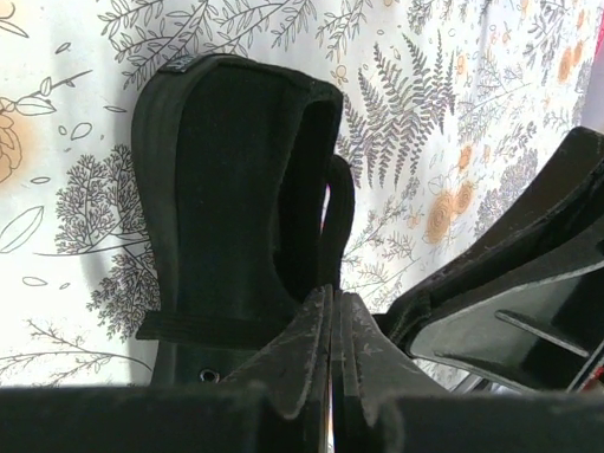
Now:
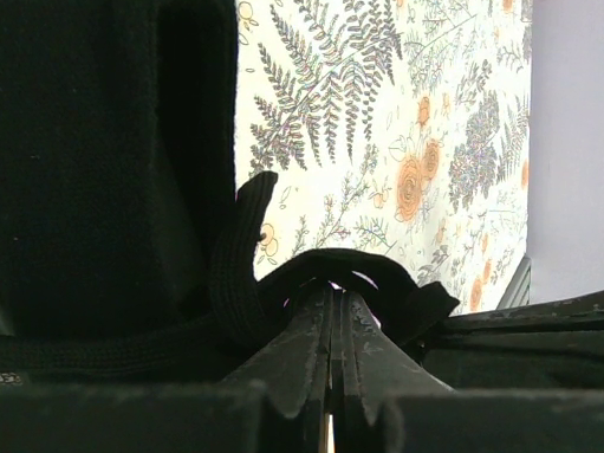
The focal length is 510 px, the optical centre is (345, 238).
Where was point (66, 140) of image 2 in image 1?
[241, 157]
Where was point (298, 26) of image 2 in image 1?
[376, 84]
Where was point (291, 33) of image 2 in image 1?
[369, 89]
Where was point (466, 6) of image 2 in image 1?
[521, 76]
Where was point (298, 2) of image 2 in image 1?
[379, 67]
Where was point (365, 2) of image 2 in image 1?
[431, 69]
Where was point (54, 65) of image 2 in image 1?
[245, 120]
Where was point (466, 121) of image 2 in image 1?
[502, 170]
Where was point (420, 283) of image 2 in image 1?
hidden
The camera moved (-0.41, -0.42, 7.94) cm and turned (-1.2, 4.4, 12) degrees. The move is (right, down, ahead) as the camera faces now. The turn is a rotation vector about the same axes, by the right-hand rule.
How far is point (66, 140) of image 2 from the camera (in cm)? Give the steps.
Same point in image 1: (241, 157)
Lens distortion: small
Corrected for the turn = (241, 157) rotated by (1.2, -4.4, -12) degrees = (183, 172)
Disparity in x = 183 - 66 = 117 px
Pixels from centre = 183 - 345 = -162 px
Depth = (focal length * move right - pixels from centre * move ahead) / disparity = (510 * (-0.41) - (-162) * 7.94) / 117 = (-209.1 - (-1286.28)) / 117 = 1077.18 / 117 = 9.2 cm
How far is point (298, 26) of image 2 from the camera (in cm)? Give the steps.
Same point in image 1: (376, 84)
Lens distortion: small
Corrected for the turn = (376, 84) rotated by (1.2, -4.4, -12) degrees = (303, 73)
Disparity in y = 73 - 26 = 47 px
Pixels from centre = 73 - 238 = -165 px
Depth = (focal length * move down - pixels from centre * move ahead) / disparity = (510 * (-0.42) - (-165) * 7.94) / 47 = (-214.2 - (-1310.1)) / 47 = 1095.9 / 47 = 23.3 cm
